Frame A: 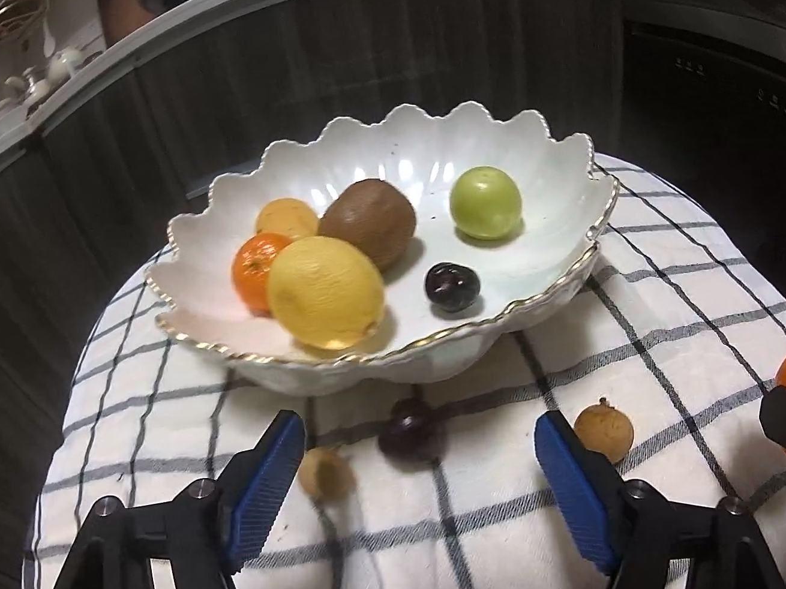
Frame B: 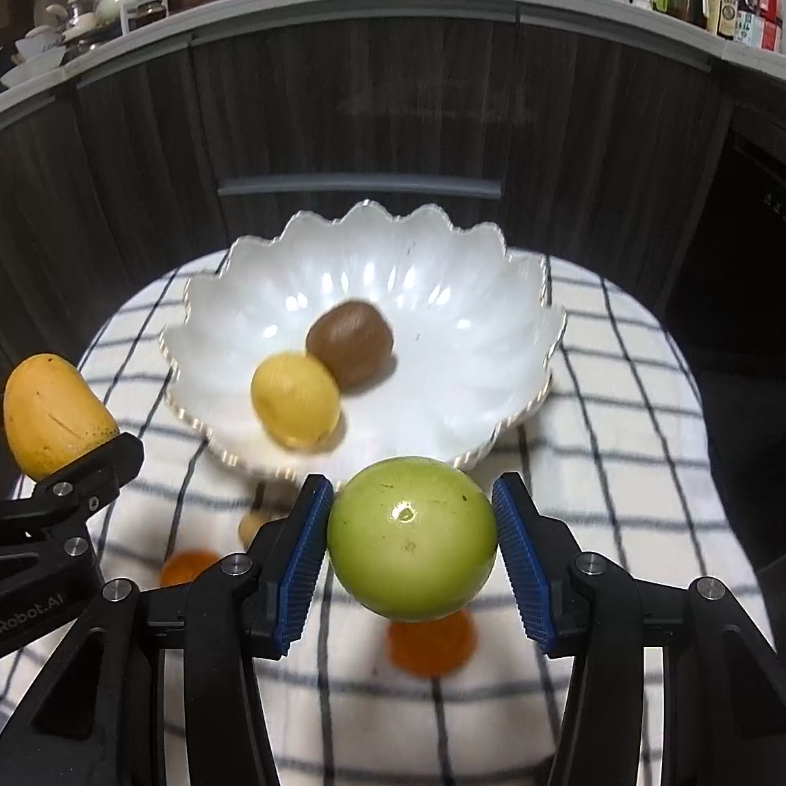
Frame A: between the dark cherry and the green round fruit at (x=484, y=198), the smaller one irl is the dark cherry.
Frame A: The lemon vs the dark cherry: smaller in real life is the dark cherry.
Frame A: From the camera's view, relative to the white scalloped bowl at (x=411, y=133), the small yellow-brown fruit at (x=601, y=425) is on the right.
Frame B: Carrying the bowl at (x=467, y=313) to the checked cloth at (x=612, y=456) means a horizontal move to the right in the frame.
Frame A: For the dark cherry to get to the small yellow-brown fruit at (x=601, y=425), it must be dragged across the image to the right.
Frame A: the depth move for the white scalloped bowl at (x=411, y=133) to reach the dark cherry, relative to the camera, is closer
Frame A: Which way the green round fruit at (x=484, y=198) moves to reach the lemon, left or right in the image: left.
